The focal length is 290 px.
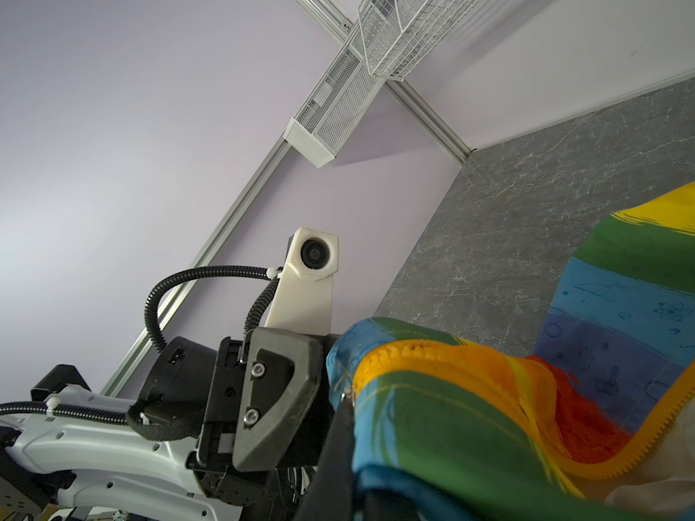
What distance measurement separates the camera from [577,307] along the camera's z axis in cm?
26.8

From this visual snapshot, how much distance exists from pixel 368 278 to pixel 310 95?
16.60 inches

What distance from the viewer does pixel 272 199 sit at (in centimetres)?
67.5

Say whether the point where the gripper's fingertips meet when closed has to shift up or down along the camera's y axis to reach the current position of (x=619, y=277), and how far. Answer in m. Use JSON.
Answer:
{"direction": "up", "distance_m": 0.034}

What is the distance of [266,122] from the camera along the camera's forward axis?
0.66 metres

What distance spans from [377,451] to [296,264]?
0.459 feet

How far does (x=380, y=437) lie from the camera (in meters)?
0.07

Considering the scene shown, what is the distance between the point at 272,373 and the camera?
0.15 meters

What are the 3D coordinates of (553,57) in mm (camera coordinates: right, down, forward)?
(340, -314, 463)

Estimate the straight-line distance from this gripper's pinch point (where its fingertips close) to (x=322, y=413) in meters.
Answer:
0.05

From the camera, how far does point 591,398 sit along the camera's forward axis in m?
0.23

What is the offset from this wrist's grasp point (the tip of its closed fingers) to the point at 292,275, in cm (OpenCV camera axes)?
(-3.8, -3.9, 9.7)

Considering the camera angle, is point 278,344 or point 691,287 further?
point 691,287

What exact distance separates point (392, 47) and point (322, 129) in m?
0.18

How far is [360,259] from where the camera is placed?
2.421ft

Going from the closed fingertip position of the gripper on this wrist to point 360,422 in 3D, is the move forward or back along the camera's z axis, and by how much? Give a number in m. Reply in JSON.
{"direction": "back", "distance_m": 0.020}

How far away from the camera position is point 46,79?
0.56 meters

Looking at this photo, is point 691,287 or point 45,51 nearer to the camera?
point 691,287

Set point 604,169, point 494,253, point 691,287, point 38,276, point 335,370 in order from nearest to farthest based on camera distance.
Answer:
point 335,370
point 691,287
point 604,169
point 494,253
point 38,276

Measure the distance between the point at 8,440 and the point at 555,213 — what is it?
658 mm

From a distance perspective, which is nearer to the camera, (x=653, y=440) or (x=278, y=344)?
(x=278, y=344)

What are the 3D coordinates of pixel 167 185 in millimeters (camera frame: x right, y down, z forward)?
(-380, -149, 624)

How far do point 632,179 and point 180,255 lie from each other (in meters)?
0.77

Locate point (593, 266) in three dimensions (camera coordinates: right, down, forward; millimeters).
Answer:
(233, 5, 271)

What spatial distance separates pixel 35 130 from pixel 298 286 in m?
0.72

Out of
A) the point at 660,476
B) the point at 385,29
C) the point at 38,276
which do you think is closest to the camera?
the point at 660,476

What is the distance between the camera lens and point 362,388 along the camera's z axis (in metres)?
0.08
